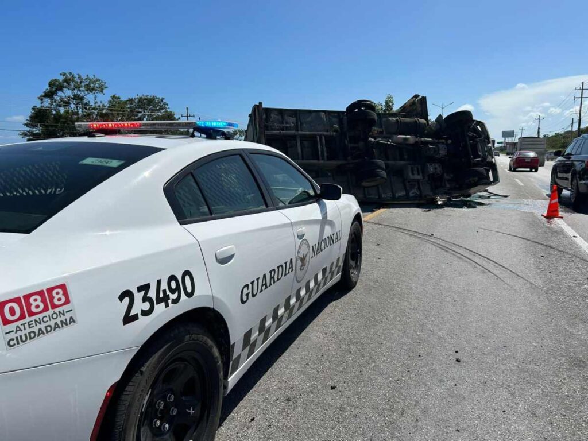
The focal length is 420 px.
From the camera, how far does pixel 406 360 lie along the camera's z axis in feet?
10.8

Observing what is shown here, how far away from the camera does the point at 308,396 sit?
2.82 m

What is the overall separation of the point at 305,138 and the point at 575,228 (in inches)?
255

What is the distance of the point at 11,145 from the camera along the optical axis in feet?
8.84

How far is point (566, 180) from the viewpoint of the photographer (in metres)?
11.6

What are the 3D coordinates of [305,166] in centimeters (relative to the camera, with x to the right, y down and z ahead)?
(29, -142, 1099)

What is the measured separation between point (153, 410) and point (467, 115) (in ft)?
37.2

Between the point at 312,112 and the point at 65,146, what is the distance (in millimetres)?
9358

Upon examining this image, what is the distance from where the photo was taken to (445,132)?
11672 millimetres

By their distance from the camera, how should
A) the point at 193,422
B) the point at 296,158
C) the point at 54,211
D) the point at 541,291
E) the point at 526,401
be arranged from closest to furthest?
the point at 54,211 → the point at 193,422 → the point at 526,401 → the point at 541,291 → the point at 296,158

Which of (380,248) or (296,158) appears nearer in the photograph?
(380,248)

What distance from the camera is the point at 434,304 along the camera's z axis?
175 inches

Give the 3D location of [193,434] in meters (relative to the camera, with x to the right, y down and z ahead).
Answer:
(-0.50, 1.07, 2.10)

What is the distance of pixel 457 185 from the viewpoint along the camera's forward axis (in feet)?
38.6

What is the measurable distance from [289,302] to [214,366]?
3.37 ft

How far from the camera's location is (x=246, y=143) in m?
3.20

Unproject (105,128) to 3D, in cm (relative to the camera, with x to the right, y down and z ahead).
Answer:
(-148, -72, 330)

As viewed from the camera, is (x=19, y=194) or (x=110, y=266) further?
(x=19, y=194)

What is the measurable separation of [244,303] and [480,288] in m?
3.57

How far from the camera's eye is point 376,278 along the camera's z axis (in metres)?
5.33

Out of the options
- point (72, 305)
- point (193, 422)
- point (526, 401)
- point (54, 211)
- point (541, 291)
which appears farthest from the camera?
point (541, 291)

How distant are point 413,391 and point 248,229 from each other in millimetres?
1602
